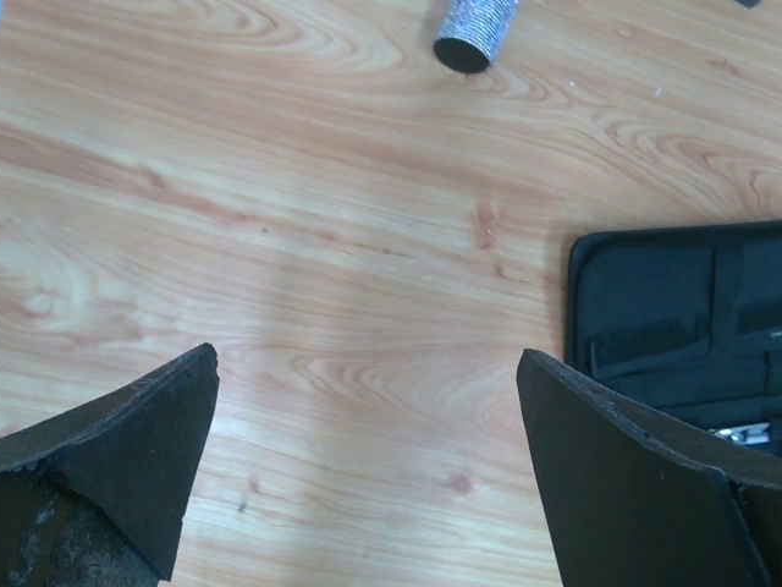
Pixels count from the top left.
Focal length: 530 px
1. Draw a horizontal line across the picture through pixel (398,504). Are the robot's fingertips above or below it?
above
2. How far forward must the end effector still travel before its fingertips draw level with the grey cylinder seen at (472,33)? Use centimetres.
24.0
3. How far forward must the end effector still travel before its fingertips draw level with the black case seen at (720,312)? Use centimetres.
13.4
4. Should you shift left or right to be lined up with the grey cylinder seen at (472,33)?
right
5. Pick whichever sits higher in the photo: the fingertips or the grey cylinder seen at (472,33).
the grey cylinder seen at (472,33)
